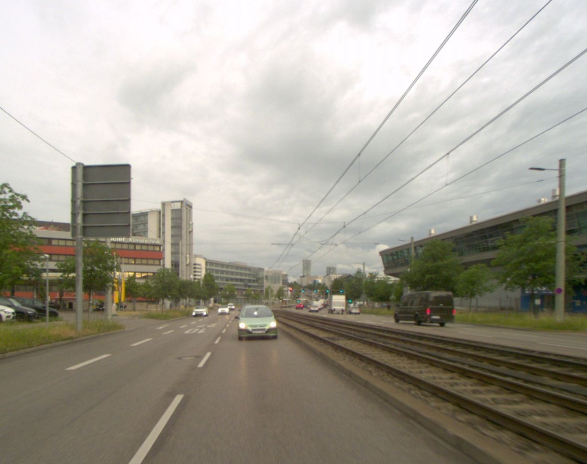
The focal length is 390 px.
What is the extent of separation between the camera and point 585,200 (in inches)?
2203

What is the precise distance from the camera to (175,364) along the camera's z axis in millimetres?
10349

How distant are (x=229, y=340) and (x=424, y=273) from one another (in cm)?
4013

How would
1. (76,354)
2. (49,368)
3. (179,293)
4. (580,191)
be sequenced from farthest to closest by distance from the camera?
(580,191), (179,293), (76,354), (49,368)

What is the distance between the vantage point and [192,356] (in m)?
11.9

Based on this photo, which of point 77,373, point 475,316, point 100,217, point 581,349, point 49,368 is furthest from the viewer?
point 475,316

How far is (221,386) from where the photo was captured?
7.44 meters

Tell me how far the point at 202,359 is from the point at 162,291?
34.9 metres

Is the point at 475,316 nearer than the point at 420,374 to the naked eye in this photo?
No

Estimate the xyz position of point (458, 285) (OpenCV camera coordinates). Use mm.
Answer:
(17004, 6085, 44317)

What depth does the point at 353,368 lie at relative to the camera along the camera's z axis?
913cm

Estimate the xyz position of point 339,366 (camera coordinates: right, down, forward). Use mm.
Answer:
(1020, 3130, 8922)

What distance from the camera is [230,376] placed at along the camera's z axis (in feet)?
28.1

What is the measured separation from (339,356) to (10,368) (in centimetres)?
951

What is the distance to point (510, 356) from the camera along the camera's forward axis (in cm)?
1183

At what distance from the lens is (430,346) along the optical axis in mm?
15085

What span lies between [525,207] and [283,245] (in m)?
50.3

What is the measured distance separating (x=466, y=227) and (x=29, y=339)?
7581 centimetres

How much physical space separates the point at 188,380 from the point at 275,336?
9.87 m

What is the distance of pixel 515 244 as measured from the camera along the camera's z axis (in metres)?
35.2

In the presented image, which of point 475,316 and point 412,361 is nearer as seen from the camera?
point 412,361

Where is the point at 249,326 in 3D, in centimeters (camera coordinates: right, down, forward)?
(-211, 427, 1715)

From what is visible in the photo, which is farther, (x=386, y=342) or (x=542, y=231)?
(x=542, y=231)
